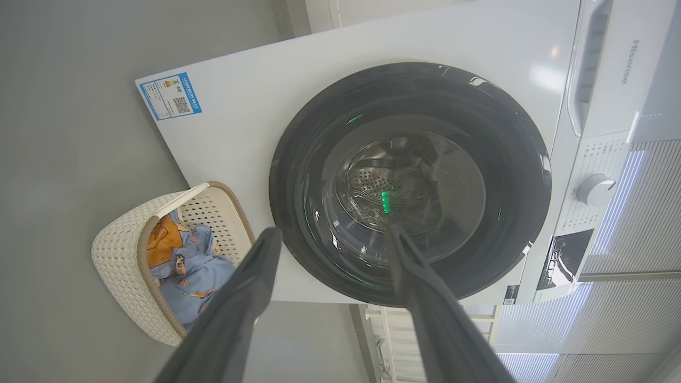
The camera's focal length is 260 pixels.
Prompt: whether the spot at pixel (321, 109) is farther from the viewer than the spot at pixel (415, 151)
Response: no

Prompt: I need to know if the spot at pixel (131, 234) is closer than 22 inches to the camera.
Response: yes

Prompt: Estimate the distance between the camera and the spot at pixel (374, 151). Measure in inches. Leave out the unit.
Response: 18.3

Prompt: What's the 3D distance the spot at pixel (321, 109) to the spot at pixel (450, 105) (inches)? Leave out the unit.
Response: 7.0

Prompt: Camera distance of the spot at pixel (251, 189) (inches)? Leave out the unit.
Response: 20.5

